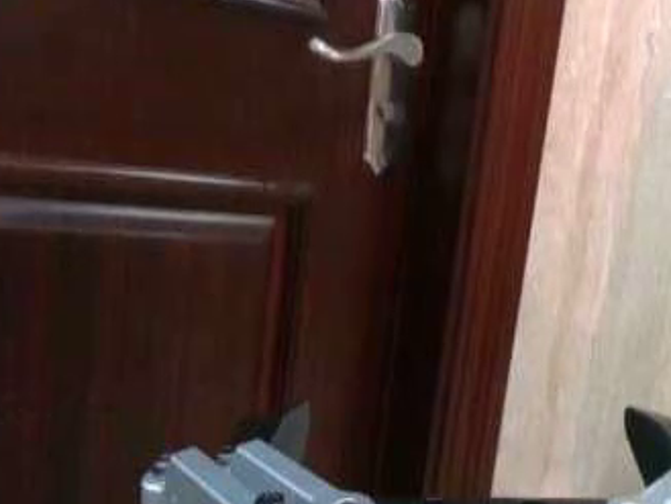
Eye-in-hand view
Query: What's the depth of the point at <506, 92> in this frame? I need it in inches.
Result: 24.3 in
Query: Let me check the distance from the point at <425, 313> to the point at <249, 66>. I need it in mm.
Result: 259 mm
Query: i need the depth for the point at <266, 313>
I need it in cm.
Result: 70.2 cm
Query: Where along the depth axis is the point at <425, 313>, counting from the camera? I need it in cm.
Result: 70.4 cm
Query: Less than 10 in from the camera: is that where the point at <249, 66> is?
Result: no
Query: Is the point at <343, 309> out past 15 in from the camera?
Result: yes
